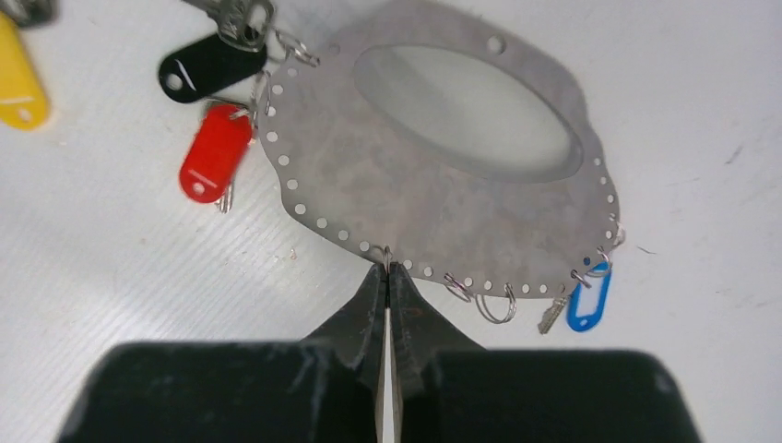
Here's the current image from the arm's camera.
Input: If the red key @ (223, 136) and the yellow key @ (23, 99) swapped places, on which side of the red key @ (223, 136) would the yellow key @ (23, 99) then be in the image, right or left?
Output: Right
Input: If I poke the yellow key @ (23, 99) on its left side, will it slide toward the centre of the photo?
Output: Yes
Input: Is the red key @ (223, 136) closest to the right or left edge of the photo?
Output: Left
